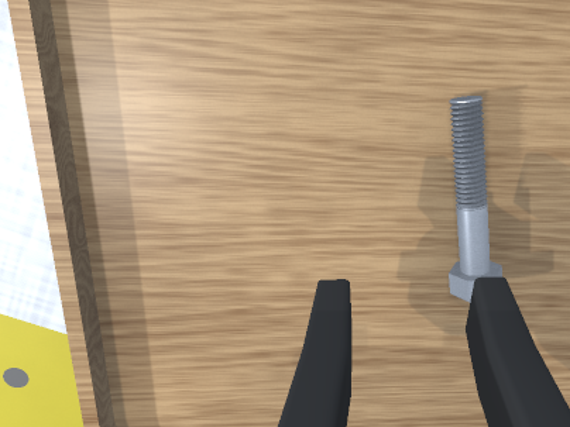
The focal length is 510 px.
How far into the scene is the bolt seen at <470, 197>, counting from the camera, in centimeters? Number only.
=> 17.7
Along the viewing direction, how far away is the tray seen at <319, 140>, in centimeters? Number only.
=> 19.0
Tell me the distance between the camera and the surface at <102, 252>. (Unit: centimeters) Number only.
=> 20.9
